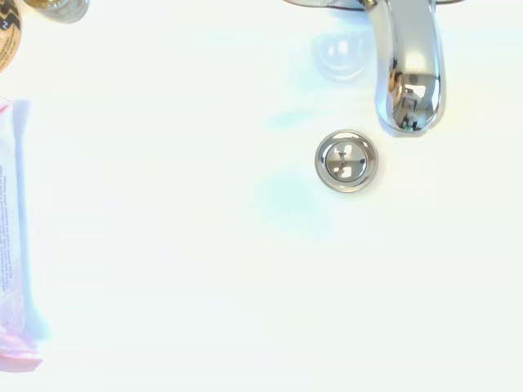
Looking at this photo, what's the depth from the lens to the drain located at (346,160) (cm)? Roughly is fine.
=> It's roughly 48 centimetres from the lens.
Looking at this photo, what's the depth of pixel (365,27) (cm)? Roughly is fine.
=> Approximately 50 centimetres.
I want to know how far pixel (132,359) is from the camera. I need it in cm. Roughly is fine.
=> The depth is 48 centimetres.
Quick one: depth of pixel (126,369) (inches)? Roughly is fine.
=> About 19 inches from the camera.
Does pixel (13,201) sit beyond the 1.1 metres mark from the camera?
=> No.
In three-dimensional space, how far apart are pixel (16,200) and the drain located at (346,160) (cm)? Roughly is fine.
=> ~33 centimetres
